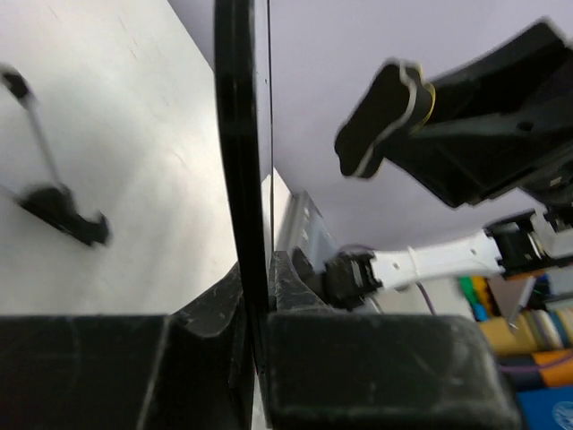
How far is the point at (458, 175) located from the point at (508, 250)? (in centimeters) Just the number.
38.0
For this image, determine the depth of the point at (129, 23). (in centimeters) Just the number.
47.5
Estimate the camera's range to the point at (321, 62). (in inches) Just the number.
26.1
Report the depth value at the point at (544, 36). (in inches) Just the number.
8.3
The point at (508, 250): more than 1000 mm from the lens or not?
No.
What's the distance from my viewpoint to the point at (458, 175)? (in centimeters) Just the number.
22.2
